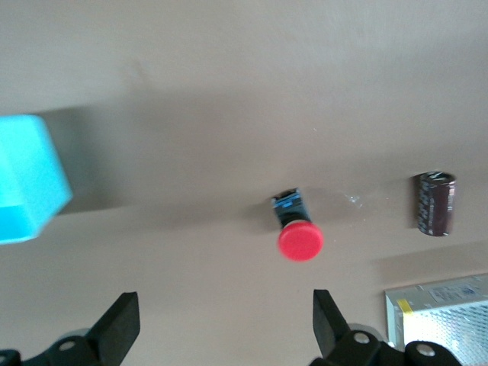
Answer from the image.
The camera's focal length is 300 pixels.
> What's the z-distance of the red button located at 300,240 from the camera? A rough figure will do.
Approx. 247 millimetres.
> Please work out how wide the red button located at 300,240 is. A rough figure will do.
Approx. 37 millimetres.
